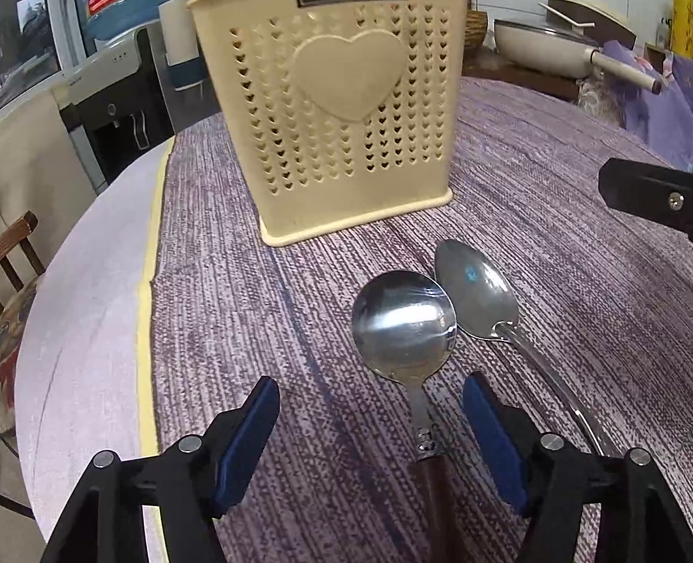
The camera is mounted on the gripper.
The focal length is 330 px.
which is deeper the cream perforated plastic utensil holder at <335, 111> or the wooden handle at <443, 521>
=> I'd go with the cream perforated plastic utensil holder.
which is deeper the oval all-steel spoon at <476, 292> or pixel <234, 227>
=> I'd go with pixel <234, 227>.
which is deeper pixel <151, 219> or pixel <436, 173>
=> I'd go with pixel <151, 219>.
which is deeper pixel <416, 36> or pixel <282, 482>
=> I'd go with pixel <416, 36>.
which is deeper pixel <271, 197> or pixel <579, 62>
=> I'd go with pixel <579, 62>.
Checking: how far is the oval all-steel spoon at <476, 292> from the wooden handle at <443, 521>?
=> About 99mm.
